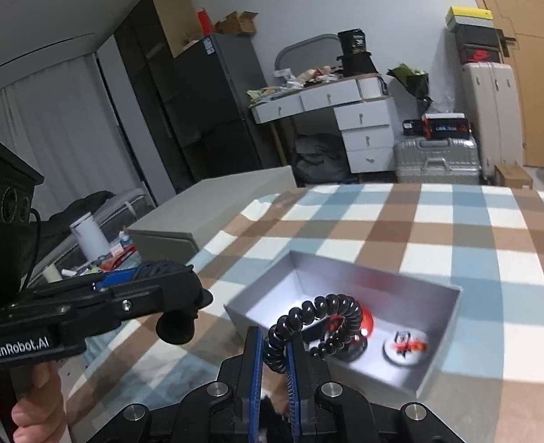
The distance from the camera to the surface at (86,178) is 2.64 meters.
The camera is separated from the surface at (188,93) by 2.11 meters.
The checked table at (488,231) has a depth from the camera of 0.30 meters.
The estimated depth of the surface at (138,145) from the camera is 2.85 meters.
Of the surface at (425,171) and the grey box at (435,358), the camera is farther from the surface at (425,171).
Comparing how far the surface at (161,67) and the surface at (430,227) are from the camera, the farther is the surface at (161,67).
From the viewpoint of this photo, the surface at (116,121) is 2.75 meters away.
The surface at (161,67) lies at a distance from the checked table at (488,231) of about 2.73 meters.
